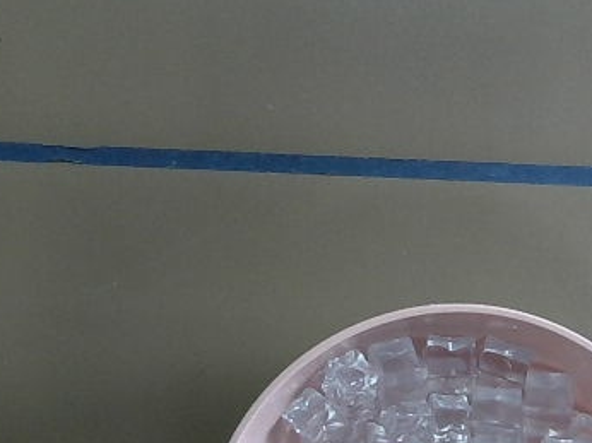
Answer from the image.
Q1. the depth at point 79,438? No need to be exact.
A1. Approx. 42 centimetres

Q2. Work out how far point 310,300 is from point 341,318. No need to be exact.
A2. Approx. 2 centimetres

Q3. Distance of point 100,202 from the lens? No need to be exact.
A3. Approx. 43 centimetres

